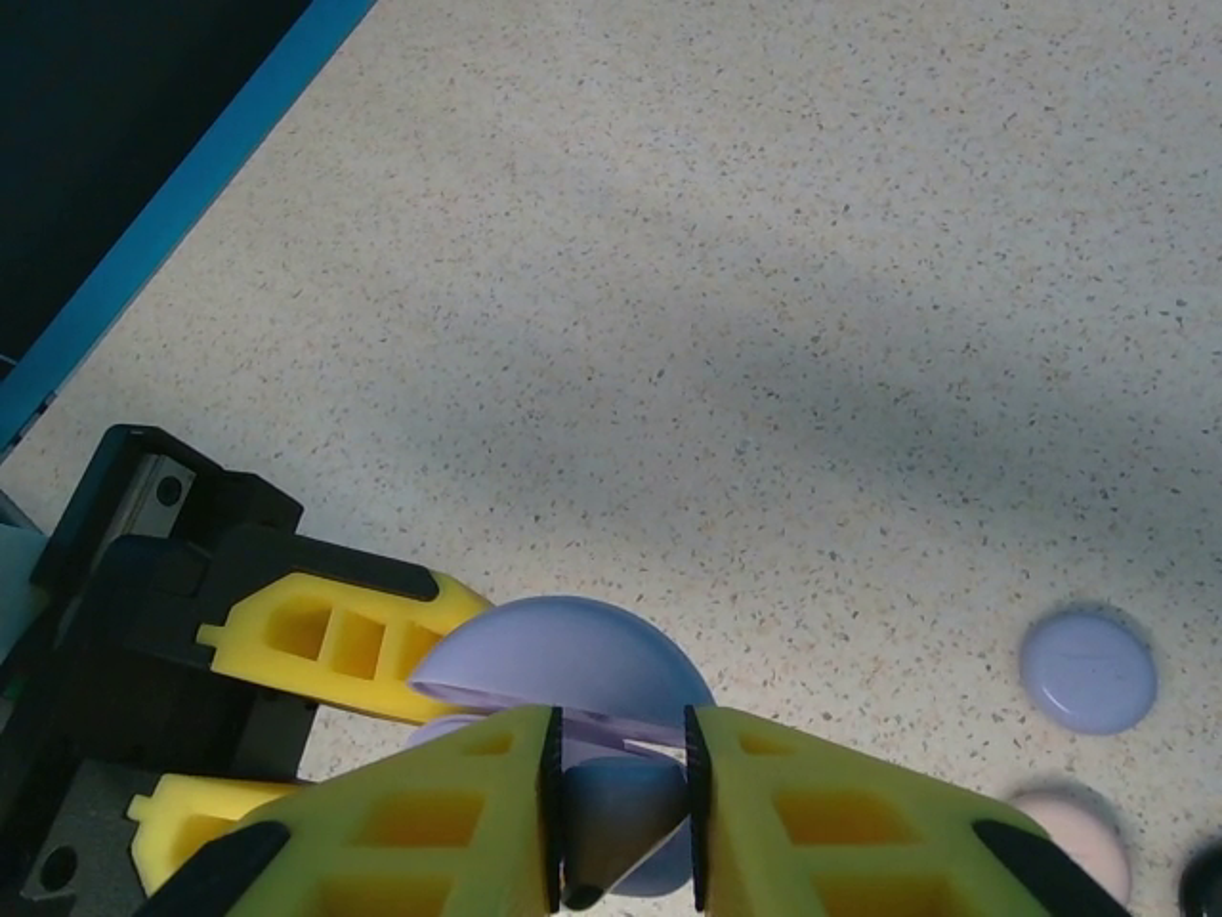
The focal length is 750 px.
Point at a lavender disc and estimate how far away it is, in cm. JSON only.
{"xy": [1087, 669], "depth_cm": 30.0}
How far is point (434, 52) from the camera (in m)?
0.560
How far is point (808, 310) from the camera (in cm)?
40.7
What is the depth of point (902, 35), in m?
0.452
